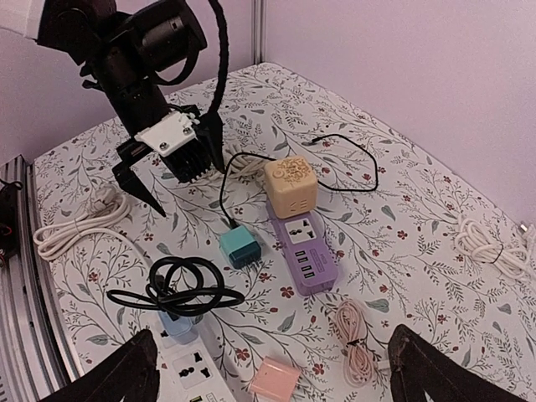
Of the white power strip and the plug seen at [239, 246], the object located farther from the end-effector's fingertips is the plug.
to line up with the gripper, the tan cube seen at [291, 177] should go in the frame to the left.
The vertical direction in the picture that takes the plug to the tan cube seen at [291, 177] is up.
